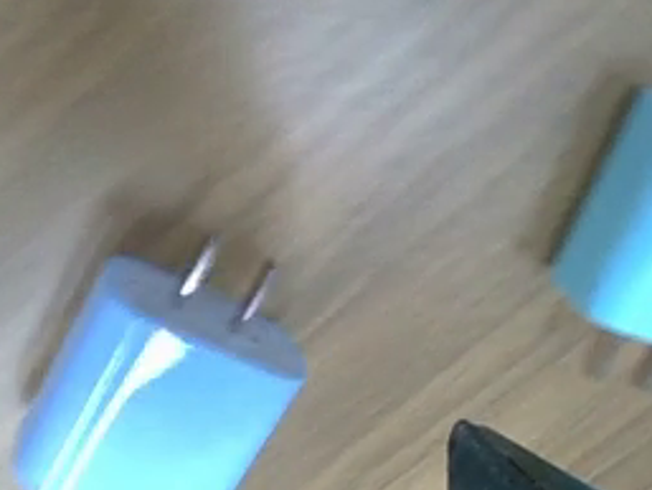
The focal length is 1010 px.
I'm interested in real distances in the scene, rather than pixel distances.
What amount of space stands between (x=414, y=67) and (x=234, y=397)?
0.235 feet

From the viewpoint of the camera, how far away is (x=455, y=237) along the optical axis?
0.705ft

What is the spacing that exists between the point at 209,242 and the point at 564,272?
7.1 centimetres

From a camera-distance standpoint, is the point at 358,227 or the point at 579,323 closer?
the point at 358,227

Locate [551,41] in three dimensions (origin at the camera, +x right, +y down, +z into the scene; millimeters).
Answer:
(43, -39, 204)

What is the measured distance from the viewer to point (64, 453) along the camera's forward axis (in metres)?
0.18

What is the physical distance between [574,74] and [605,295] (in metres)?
0.04

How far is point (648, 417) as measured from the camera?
24.6cm

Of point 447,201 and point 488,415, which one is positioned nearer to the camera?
point 447,201

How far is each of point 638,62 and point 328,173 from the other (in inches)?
2.55

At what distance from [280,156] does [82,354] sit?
55mm

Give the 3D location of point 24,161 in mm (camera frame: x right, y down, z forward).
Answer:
(-57, -16, 186)

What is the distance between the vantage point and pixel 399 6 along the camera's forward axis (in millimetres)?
193

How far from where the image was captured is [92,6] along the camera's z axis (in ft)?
0.59

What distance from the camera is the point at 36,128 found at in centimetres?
18.4

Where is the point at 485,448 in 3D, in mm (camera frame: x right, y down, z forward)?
(21, 27, 135)

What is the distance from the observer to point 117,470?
0.18 meters

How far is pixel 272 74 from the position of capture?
19.2 centimetres

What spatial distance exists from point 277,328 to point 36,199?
0.184 ft

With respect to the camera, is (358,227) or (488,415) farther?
(488,415)

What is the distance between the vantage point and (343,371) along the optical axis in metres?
0.22
